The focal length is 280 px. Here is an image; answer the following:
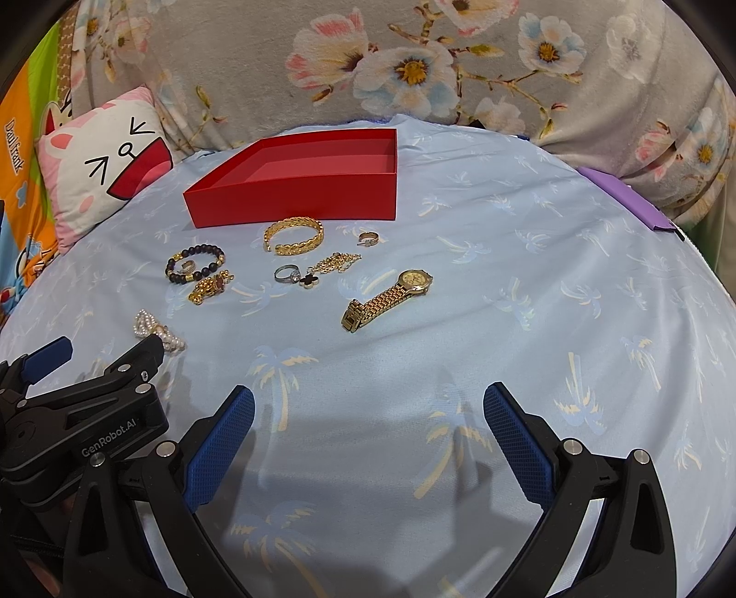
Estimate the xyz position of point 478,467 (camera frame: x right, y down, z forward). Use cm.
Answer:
(5.2, 7.5, 11.4)

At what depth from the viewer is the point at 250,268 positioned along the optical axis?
0.747 ft

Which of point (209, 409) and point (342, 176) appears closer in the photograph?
point (209, 409)

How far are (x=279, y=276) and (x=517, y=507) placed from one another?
221 millimetres

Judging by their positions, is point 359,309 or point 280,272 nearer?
point 359,309

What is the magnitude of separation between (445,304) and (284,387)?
0.382 ft

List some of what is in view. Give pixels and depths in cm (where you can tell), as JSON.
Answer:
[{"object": "silver ring", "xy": [285, 274]}, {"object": "floral blanket", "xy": [413, 59]}, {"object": "gold chain", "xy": [209, 285]}, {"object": "gold watch", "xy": [387, 295], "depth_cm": 19.4}, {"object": "dark bead bracelet", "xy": [195, 263]}, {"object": "cartoon pillow", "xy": [101, 165]}]

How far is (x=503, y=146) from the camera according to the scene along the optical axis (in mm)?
428

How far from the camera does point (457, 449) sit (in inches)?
4.77

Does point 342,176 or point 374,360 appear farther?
point 342,176

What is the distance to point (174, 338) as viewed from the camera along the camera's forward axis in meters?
0.170

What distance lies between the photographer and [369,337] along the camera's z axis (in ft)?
0.563

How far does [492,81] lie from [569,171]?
25.4 cm

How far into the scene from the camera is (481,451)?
119 millimetres

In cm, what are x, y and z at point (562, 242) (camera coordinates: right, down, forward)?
(20.5, -7.2, 24.8)

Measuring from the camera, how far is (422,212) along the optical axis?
0.288m

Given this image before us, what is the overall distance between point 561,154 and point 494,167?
29.7 cm

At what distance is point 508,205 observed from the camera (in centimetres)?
30.1
